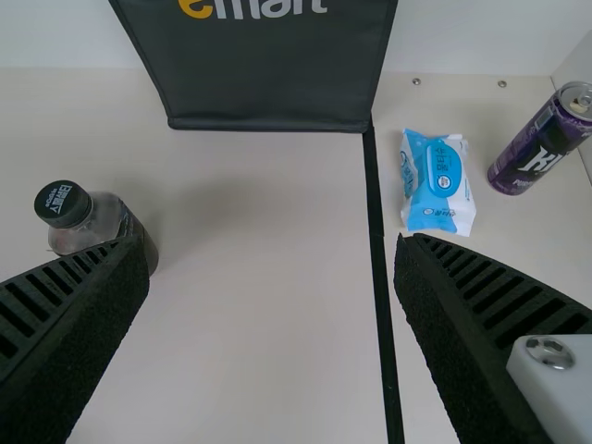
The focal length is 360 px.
<question>Give the depth of the bottle at <102, 223> relative to the camera. (Unit: mm) Digits only.</question>
<answer>329</answer>
<question>What is the direct line distance between the bottle at <102, 223> and the spot at <384, 387>, in mm? Digits only.</question>
<answer>331</answer>
<question>what is distance between the spot at <396, 71> and the spot at <42, 165>
(Unit: mm) Digits only.</question>
<answer>553</answer>
<question>What's the distance to the spot at <384, 387> from the camera position, in mm? Digits only.</question>
<answer>392</answer>
<question>What is the distance between the camera and the spot at <396, 71>, in mm? Digits only.</question>
<answer>591</answer>
<question>does the spot at <42, 165> exceed 940 mm in distance from the camera
Reply YES or NO.</question>
<answer>NO</answer>
<question>Is the spot at <475, 43> or the spot at <576, 314> the nearer one?</question>
<answer>spot at <576, 314></answer>
